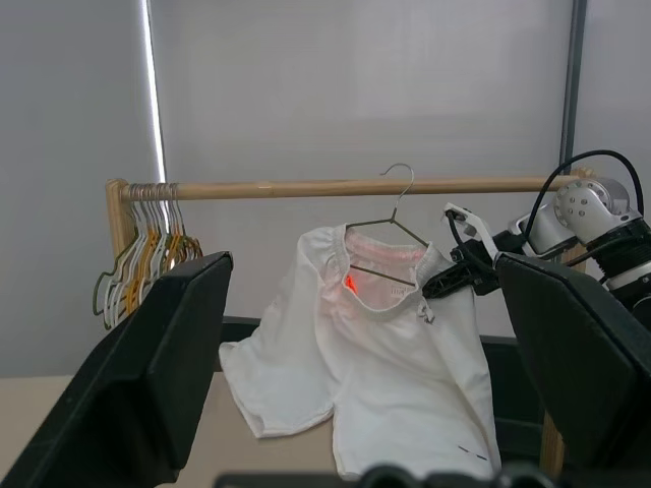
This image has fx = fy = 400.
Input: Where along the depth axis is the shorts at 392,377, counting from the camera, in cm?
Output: 56 centimeters
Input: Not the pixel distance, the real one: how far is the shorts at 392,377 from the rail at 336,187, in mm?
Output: 317 millimeters
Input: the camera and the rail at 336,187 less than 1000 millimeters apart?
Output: yep
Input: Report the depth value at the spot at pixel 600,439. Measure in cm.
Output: 7 centimeters
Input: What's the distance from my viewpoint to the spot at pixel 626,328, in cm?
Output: 7 centimeters
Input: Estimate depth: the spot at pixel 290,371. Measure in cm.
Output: 61 centimeters
